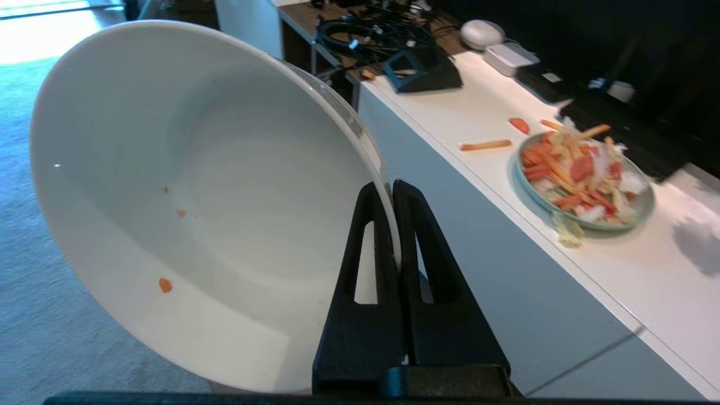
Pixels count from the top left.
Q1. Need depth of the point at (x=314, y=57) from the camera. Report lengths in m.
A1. roughly 0.811 meters

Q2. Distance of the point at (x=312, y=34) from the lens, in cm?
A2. roughly 81.5 centimeters

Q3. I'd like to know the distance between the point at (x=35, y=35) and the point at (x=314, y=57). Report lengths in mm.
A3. roughly 1505 millimeters

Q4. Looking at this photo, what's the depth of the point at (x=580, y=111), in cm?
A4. roughly 64.7 centimeters

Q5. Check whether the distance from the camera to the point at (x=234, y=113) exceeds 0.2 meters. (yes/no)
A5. no

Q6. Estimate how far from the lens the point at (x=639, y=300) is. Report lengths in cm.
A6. roughly 43.0 centimeters

